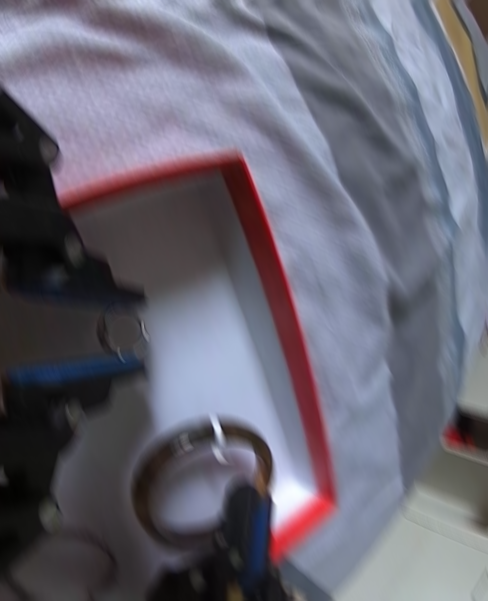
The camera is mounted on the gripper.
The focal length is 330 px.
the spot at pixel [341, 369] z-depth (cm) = 21.7
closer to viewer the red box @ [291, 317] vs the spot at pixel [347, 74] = red box @ [291, 317]
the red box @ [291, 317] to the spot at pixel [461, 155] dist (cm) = 57.2
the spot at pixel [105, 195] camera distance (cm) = 9.6
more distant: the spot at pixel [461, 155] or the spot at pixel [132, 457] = spot at pixel [461, 155]
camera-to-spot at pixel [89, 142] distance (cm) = 11.1
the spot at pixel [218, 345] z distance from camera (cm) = 15.8
